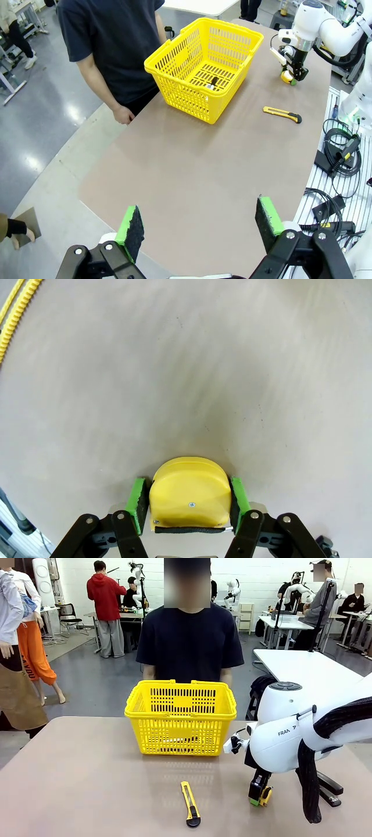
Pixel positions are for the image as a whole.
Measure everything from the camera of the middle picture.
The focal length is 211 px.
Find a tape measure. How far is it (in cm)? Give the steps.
Pixel: (190, 494)
Edges: (149, 494), (230, 490)
Size in pixels = √((230 − 149)² + (494 − 490)²) = 81 px
True size ≈ 4.9 cm
Distance from the camera = focal length × true size / size in pixels = 211 × 4.9 / 81 = 12.8 cm
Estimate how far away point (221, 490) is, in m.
0.121
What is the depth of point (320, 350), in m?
0.121
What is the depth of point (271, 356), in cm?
12.4
